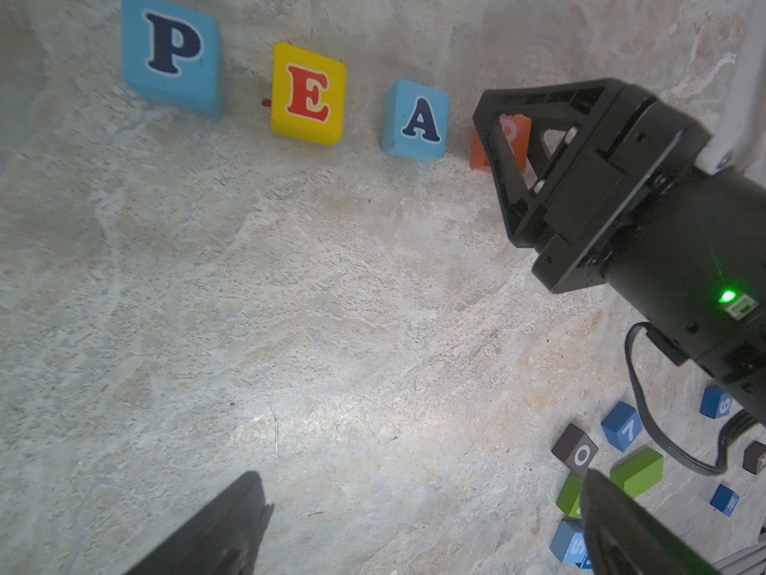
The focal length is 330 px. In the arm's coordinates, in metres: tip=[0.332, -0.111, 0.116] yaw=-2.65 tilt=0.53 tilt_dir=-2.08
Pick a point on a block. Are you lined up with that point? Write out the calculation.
Block: pixel (169, 37)
Spot straight below the gripper: (342, 355)
Gap right in the picture ≈ -0.059 m
Gap up in the picture ≈ 0.129 m
Picture right, in the arm's axes = (cos(yaw), sin(yaw)) = (cos(-2.65), sin(-2.65)) = (-0.882, -0.472)
Picture up, in the arm's axes = (-sin(yaw), cos(yaw)) = (0.472, -0.882)
Move = gap right · picture right + gap up · picture up = -0.059 · (-0.882, -0.472) + 0.129 · (0.472, -0.882) = (0.113, -0.086) m
New position = tip + move = (0.332, -0.111) + (0.113, -0.086) = (0.445, -0.197) m
Distance to move = √(0.113² + (-0.086)²) = 0.142 m
Lined up (within 0.02 m)? 0.142 ≥ 0.02, so no
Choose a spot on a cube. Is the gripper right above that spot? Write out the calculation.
Cube: pixel (308, 107)
Spot straight below the gripper: (342, 355)
Gap right in the picture ≈ -0.014 m
Gap up in the picture ≈ 0.113 m
Picture right, in the arm's axes = (cos(yaw), sin(yaw)) = (cos(-2.65), sin(-2.65)) = (-0.882, -0.472)
Picture up, in the arm's axes = (-sin(yaw), cos(yaw)) = (0.472, -0.882)
Move = gap right · picture right + gap up · picture up = -0.014 · (-0.882, -0.472) + 0.113 · (0.472, -0.882) = (0.066, -0.093) m
New position = tip + move = (0.332, -0.111) + (0.066, -0.093) = (0.398, -0.204) m
Distance to move = √(0.066² + (-0.093)²) = 0.114 m
Lined up (within 0.02 m)? 0.114 ≥ 0.02, so no
